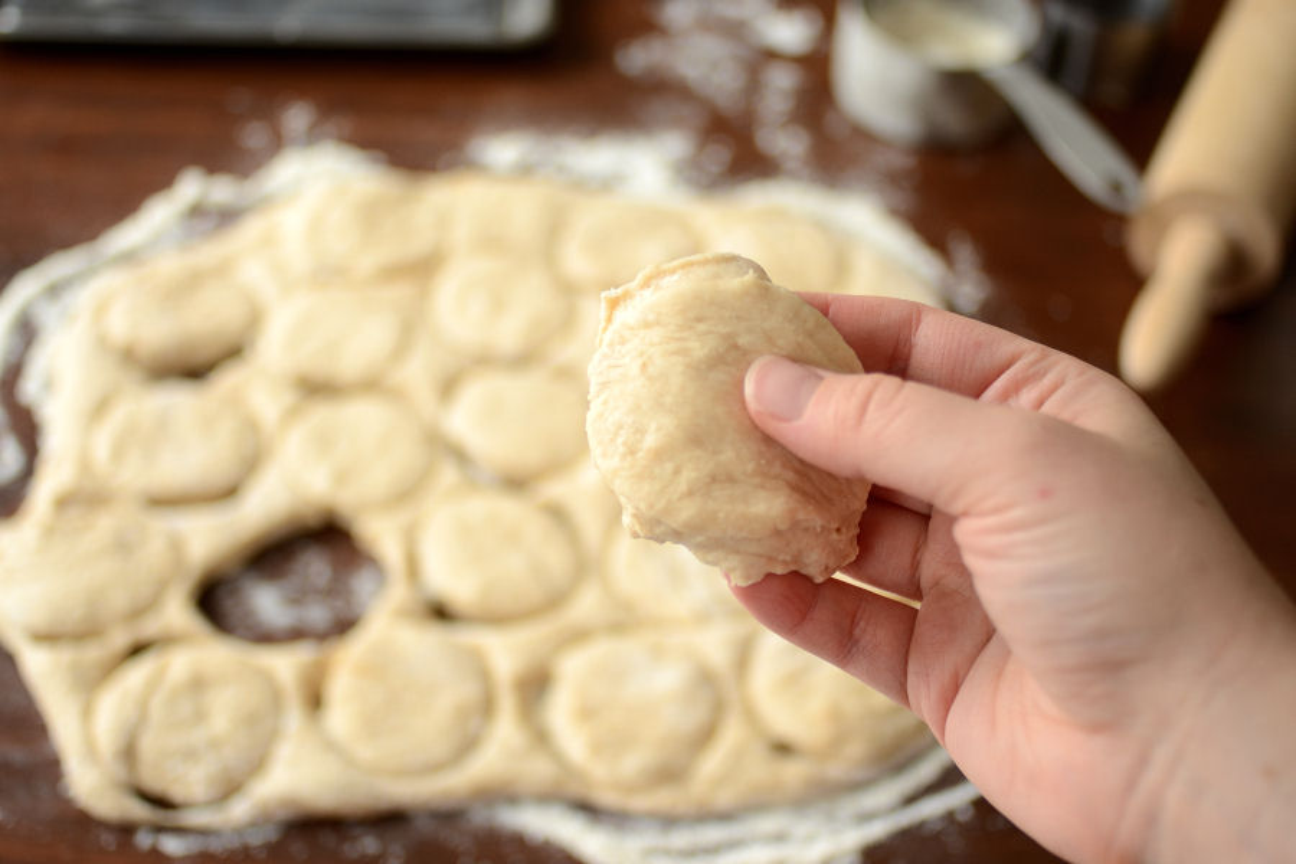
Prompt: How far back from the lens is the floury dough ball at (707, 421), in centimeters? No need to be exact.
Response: approximately 38 cm

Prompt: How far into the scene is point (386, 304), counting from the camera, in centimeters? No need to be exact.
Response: approximately 56 cm

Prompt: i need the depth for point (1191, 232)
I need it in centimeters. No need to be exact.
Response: approximately 56 cm

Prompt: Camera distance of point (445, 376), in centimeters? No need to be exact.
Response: approximately 55 cm

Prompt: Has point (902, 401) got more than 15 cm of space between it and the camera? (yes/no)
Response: yes

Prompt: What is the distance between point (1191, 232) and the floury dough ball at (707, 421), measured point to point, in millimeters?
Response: approximately 247 mm

